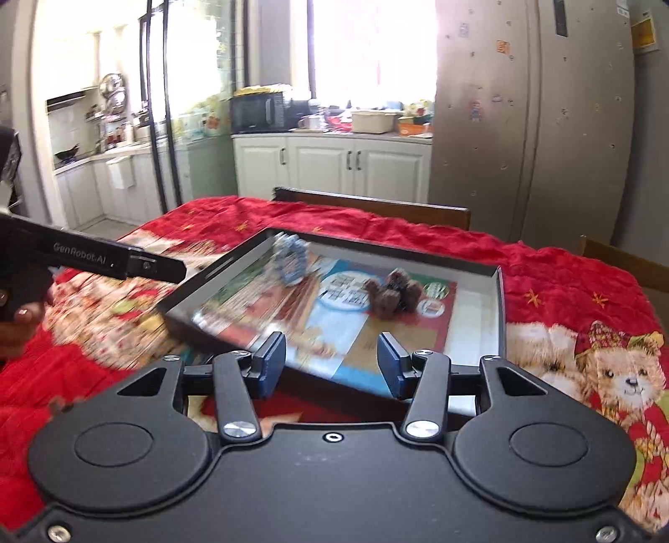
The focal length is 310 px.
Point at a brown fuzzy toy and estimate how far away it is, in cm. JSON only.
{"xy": [400, 293], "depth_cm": 31.2}
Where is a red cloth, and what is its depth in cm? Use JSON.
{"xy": [549, 285], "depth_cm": 35.2}
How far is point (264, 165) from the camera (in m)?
1.977
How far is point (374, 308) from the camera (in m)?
0.315
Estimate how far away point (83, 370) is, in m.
0.235
